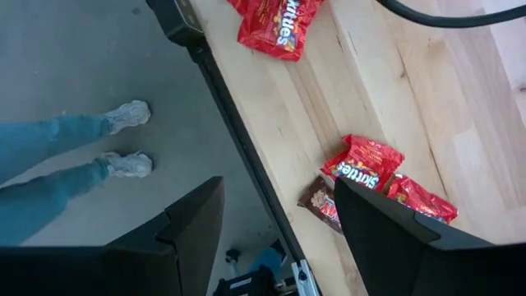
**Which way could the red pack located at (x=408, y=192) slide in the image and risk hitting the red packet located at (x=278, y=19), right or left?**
left

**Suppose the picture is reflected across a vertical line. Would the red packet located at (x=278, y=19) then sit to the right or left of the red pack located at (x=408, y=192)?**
right

